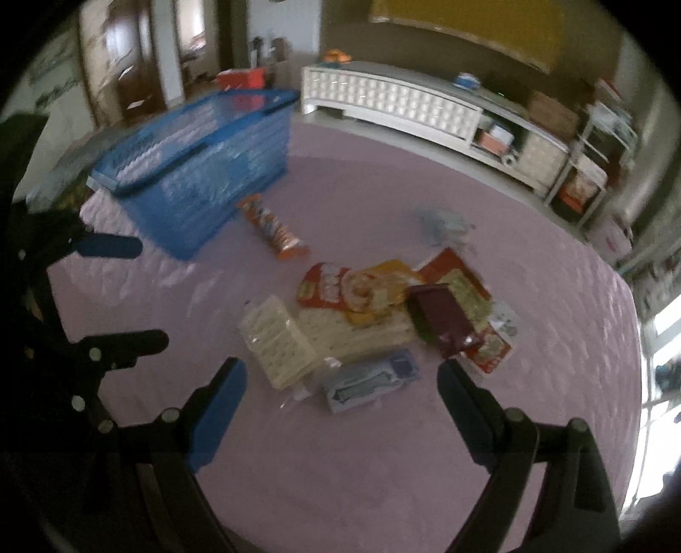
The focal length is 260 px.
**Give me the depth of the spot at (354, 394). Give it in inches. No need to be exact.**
about 8 inches

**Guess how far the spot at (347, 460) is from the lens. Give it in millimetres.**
about 172 millimetres

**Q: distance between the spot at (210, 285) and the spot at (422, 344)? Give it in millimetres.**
about 219 millimetres

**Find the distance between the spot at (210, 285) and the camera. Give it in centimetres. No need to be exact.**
about 25 centimetres

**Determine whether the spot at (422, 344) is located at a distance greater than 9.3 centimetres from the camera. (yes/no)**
yes

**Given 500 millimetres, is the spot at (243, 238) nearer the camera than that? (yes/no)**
yes

